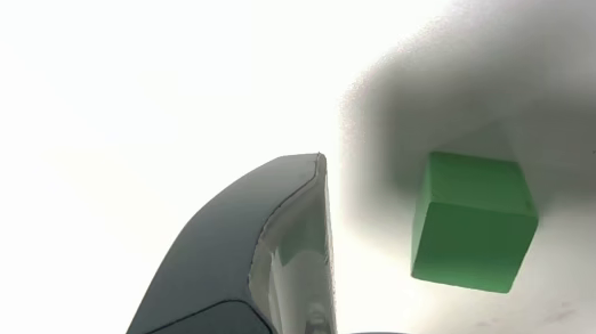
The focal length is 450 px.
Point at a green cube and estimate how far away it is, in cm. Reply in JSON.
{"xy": [473, 221], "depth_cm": 16.4}
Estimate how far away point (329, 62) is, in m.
0.18
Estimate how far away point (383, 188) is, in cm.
21.0
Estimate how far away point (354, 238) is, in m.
0.23
